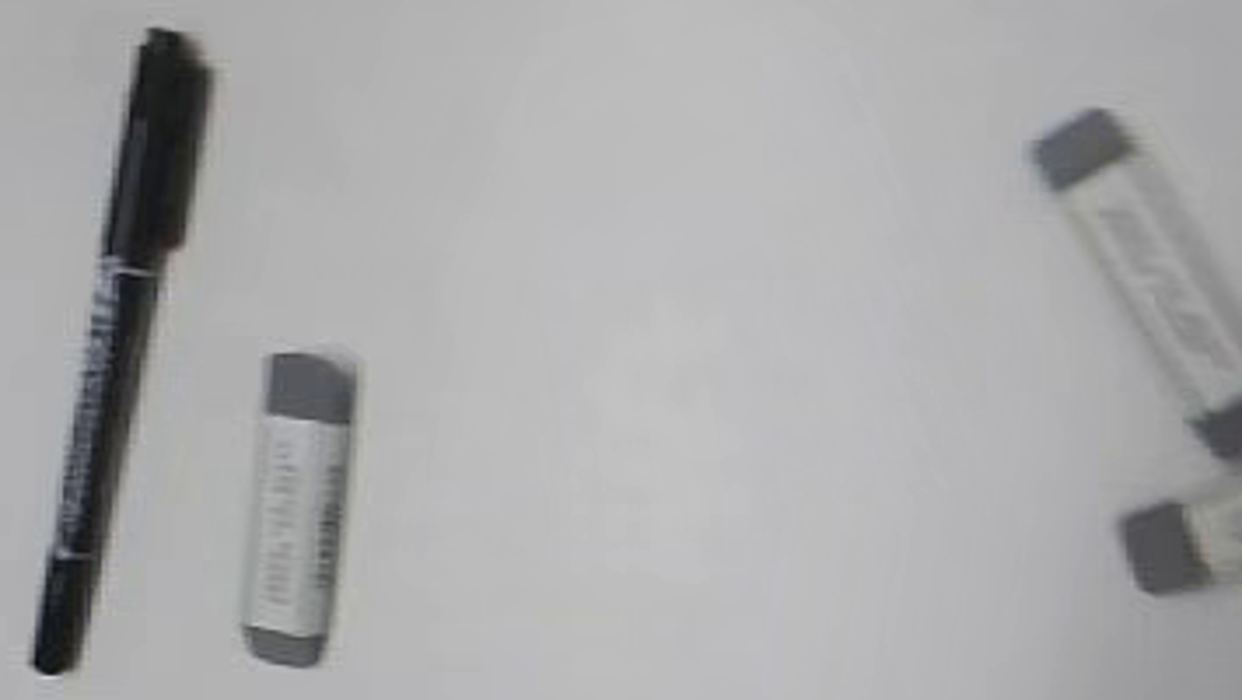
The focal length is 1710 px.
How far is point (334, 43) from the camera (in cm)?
34.7
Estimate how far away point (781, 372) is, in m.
0.33
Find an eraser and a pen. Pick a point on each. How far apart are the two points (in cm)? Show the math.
Eraser: pixel (1124, 215), depth ~ 30.0 cm
Pen: pixel (145, 225), depth ~ 35.4 cm
Gap across the image ~ 18.3 cm
Depth gap = 35.4 - 30.0 = 5.4 cm
Total distance = sqrt(gap across the image**2 + depth gap**2) = sqrt(18.3**2 + 5.4**2) = 19.1 cm
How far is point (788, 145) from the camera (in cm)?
32.4
